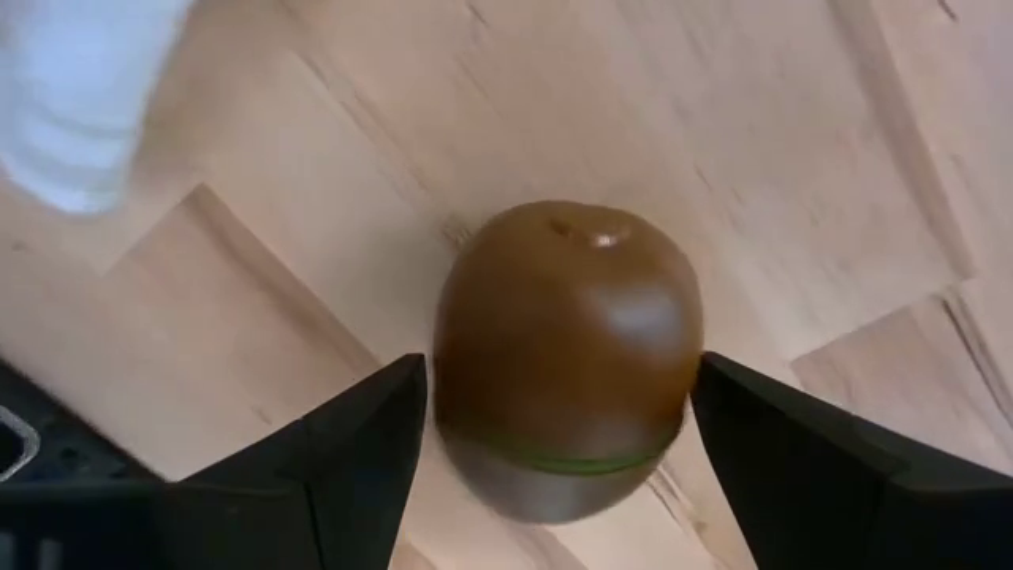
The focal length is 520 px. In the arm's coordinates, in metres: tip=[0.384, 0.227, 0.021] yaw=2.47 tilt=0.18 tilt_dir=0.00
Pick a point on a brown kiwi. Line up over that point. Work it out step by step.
Brown kiwi: at (565, 317)
Where the gripper would land: (566, 372)
Gap right in the image ≈ 0.000 m
Gap up in the image ≈ 0.021 m
Image right, in the arm's axes = (cos(yaw), sin(yaw)) = (cos(2.47), sin(2.47)) = (-0.783, 0.622)
Image up, in the arm's axes = (-sin(yaw), cos(yaw)) = (-0.622, -0.783)
Move = gap right × image right + gap up × image up = 0.000 × (-0.783, 0.622) + 0.021 × (-0.622, -0.783) = (-0.013, -0.016) m
Target = tip + move = (0.384, 0.227) + (-0.013, -0.016) = (0.371, 0.211) m
Distance to move = √((-0.013)² + (-0.016)²) = 0.021 m
Already lined up (within 0.02 m)? 0.021 ≥ 0.02, so no
